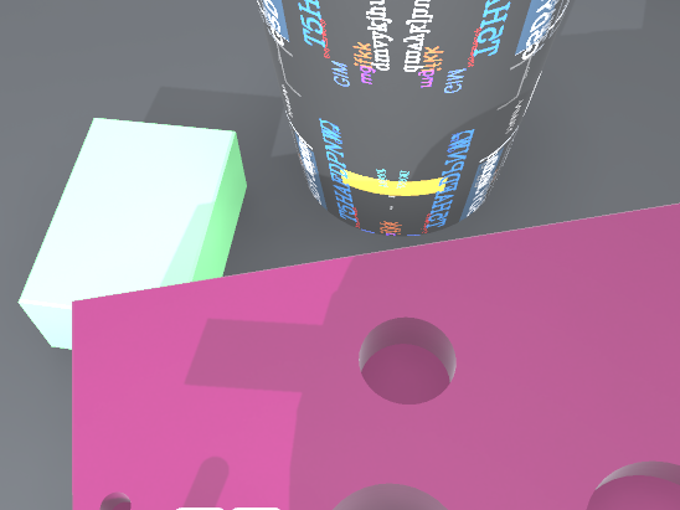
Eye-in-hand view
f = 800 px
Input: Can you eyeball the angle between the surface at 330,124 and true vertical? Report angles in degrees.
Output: 6
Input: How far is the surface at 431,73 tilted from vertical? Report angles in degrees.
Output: 5
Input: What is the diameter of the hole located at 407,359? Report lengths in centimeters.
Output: 2.0
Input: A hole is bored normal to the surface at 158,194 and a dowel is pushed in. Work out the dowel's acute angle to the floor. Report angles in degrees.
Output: 90
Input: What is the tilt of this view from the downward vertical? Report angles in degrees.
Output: 33
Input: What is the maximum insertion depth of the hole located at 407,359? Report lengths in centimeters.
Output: 1.3
